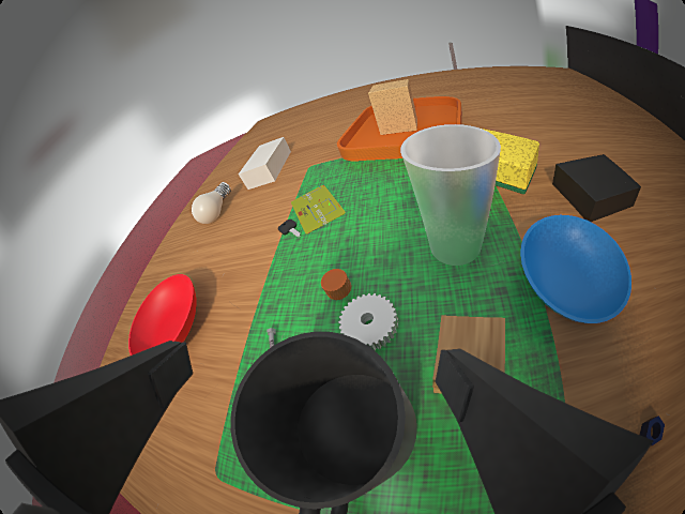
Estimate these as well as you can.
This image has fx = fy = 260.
Q: how far is the hand from the key @ <289, 227> at the finger tips
(in millimetres)
A: Something like 254 millimeters.
Q: how far is the hand from the cap @ <336, 284> at the finger tips
(in millimetres)
A: Something like 139 millimeters.
Q: how far is the hand from the mug @ <321, 422> at the finger tips
(in millimetres)
A: Something like 105 millimeters.
Q: how far is the hand from the gear @ <365, 314> at the finger tips
(in millimetres)
A: Something like 118 millimeters.
Q: how far is the hand from the cup @ <453, 190> at the finger tips
(in millimetres)
A: Something like 130 millimeters.
Q: how far is the hand from the bowl @ <576, 269> at the finger tips
(in millimetres)
A: Something like 226 millimeters.
Q: What is the distance between the camera and the cube @ <473, 339>, in millimetres?
A: 134 millimeters.
